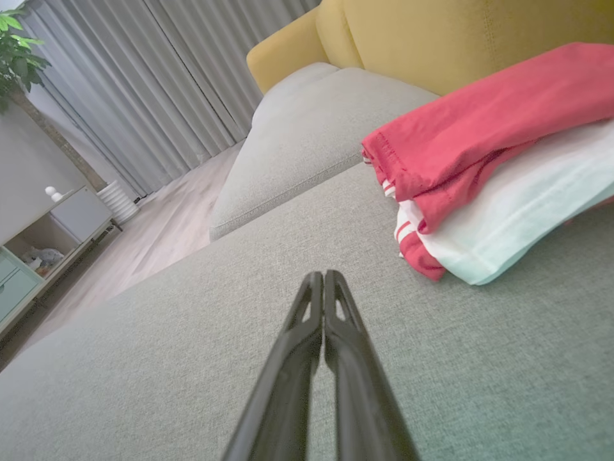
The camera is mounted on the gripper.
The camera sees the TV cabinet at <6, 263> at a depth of 1.89 m.
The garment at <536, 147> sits 0.18 m from the camera.
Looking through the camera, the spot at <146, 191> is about 3.80 m away.
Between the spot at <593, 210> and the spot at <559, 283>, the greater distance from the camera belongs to the spot at <593, 210>.
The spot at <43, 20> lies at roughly 3.01 m from the camera.
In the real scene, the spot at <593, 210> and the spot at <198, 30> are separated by 3.67 m, point to point.
